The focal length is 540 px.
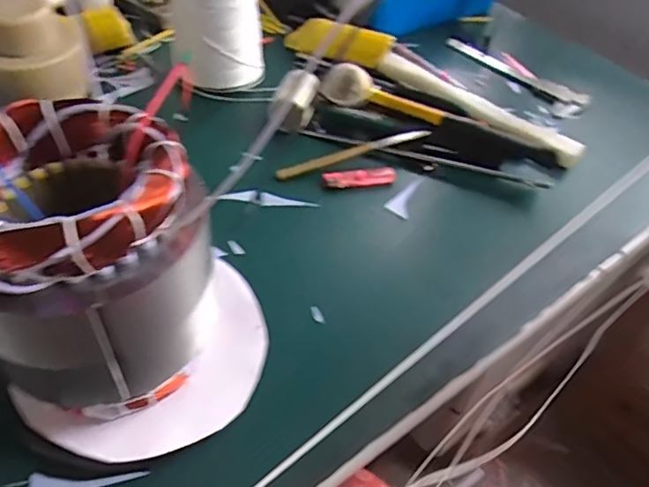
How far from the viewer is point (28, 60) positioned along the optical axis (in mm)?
570

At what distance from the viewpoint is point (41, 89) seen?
1.933 feet

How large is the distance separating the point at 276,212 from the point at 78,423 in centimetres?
28.3

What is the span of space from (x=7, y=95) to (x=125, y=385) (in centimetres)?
41.5

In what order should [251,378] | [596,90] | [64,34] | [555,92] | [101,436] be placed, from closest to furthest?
[101,436] < [251,378] < [64,34] < [555,92] < [596,90]

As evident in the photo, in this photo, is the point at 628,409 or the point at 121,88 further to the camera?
the point at 628,409

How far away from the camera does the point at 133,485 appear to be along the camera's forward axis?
36.3 centimetres

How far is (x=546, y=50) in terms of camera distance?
3.094 feet

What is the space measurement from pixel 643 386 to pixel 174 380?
98.7 cm

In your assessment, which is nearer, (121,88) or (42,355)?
(42,355)

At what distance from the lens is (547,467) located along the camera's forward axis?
1.250m

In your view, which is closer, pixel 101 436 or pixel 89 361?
pixel 89 361

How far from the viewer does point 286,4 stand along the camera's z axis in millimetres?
923

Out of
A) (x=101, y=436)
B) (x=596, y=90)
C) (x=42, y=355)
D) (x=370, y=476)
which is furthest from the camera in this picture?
(x=596, y=90)

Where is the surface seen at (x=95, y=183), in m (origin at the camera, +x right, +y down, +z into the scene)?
(-0.158, -0.042, 0.371)

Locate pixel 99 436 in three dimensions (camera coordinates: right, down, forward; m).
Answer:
(-0.156, 0.134, 0.374)

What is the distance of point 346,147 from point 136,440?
1.362 ft

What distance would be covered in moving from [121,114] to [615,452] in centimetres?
124.6

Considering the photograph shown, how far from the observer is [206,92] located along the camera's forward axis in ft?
2.322

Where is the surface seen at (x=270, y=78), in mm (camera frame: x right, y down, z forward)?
(-84, -256, 838)

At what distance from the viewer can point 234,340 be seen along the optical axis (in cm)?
43.4

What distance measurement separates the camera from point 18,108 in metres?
0.331

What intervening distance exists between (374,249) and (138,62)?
17.62 inches
